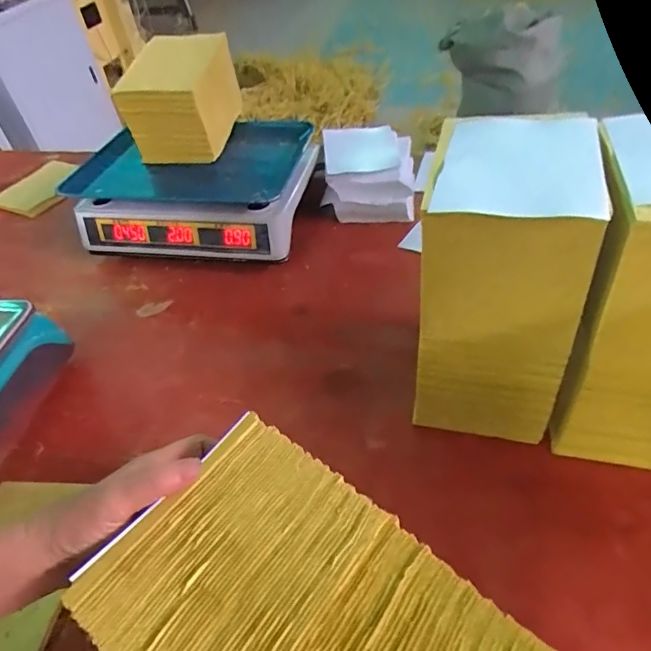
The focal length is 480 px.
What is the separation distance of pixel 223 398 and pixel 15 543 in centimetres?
24.6

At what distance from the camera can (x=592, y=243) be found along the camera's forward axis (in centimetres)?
31.9

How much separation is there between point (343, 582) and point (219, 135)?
26.09 inches

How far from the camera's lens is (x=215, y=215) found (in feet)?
2.122

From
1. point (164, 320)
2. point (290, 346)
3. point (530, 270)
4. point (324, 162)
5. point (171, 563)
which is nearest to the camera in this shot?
point (171, 563)

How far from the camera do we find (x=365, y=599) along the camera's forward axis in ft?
0.876

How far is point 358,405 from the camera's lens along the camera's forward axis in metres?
0.508

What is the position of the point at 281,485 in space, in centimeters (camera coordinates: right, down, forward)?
(-2.9, 10.7, 32.2)

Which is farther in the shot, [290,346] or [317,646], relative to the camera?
[290,346]

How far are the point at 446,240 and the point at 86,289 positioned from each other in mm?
576

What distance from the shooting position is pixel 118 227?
684 millimetres

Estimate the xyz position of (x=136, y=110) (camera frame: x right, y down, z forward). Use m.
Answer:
(-0.260, -0.296, 0.665)

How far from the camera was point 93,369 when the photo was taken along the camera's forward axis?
22.09 inches

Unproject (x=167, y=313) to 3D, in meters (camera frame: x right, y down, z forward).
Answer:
(-0.212, -0.016, 0.649)

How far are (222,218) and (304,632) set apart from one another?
1.687 feet

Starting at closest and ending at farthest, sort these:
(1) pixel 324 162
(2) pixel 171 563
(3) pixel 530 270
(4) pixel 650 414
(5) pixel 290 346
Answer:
1. (2) pixel 171 563
2. (3) pixel 530 270
3. (4) pixel 650 414
4. (5) pixel 290 346
5. (1) pixel 324 162

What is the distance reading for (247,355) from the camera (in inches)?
22.11

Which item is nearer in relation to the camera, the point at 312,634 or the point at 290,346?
the point at 312,634

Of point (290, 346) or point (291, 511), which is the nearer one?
point (291, 511)

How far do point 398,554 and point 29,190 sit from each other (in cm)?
93.1

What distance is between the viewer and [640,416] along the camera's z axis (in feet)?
1.287

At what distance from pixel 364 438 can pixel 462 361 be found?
0.125 meters

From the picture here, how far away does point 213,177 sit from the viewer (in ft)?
2.285
